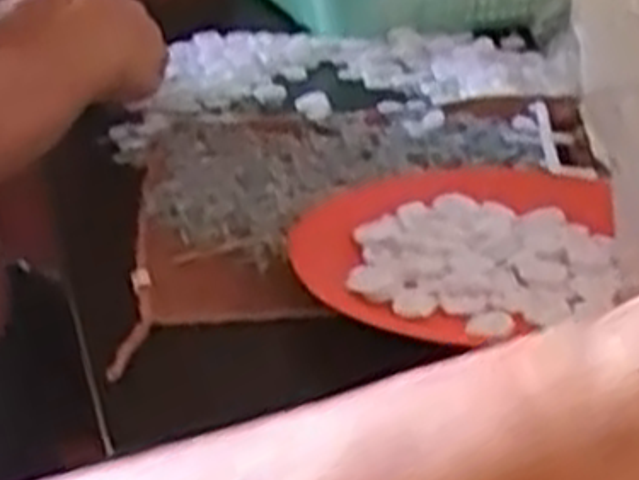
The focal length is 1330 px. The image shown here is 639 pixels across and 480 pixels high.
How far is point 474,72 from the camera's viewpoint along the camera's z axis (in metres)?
1.003

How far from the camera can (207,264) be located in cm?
70.6

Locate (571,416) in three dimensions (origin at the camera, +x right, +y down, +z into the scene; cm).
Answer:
(3.8, 2.7, 20.9)

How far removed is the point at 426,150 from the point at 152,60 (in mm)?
201

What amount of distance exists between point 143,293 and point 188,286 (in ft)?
0.096

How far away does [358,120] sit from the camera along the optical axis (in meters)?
0.914

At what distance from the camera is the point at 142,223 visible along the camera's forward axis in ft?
2.477

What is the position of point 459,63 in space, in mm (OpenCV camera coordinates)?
(107, -137, 1044)

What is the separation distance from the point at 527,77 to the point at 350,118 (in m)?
0.155

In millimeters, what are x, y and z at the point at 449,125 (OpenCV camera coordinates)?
(85, -76, 890)

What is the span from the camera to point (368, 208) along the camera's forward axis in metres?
0.717

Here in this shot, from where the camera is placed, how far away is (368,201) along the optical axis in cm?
71.6

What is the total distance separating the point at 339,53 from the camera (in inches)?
42.78

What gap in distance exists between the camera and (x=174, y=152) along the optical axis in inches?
33.52

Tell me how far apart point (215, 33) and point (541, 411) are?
0.975m

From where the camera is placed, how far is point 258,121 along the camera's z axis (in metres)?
0.934
